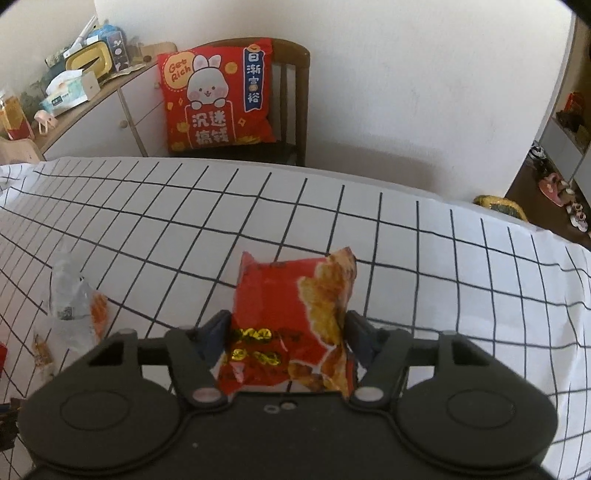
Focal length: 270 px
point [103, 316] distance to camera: 18.0 cm.
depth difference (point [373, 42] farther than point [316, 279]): 45.4 cm.
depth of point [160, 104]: 70.6 cm.
